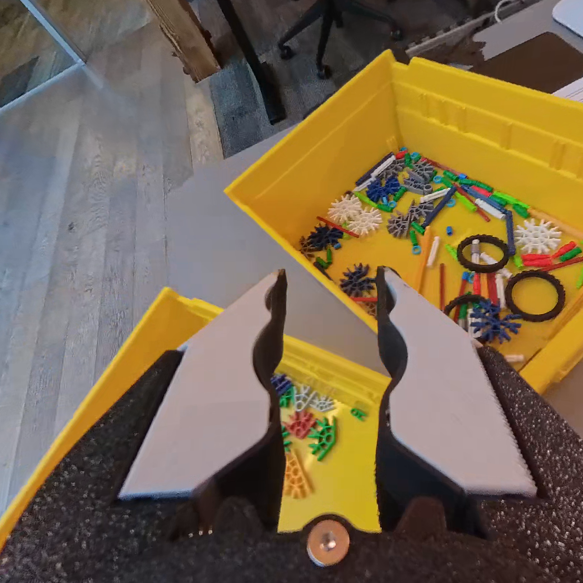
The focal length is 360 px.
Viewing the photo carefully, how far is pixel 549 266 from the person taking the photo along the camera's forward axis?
28.1cm

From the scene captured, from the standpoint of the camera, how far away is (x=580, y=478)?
0.06m

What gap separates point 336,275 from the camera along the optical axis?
373 millimetres

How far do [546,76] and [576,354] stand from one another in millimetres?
353

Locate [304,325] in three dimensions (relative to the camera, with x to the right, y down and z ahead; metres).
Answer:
(0.015, 0.035, 0.364)

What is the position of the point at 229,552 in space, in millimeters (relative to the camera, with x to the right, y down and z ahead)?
(-8, 37, 50)

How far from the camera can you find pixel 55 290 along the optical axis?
1879 mm

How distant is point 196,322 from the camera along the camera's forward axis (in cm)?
34.2

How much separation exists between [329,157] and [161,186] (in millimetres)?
1746

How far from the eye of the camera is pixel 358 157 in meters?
0.40

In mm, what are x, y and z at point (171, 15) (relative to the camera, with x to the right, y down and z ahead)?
(-604, -1432, 2099)

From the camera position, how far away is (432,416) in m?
0.07

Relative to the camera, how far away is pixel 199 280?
46.0 cm

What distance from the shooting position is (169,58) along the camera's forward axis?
9.019 ft
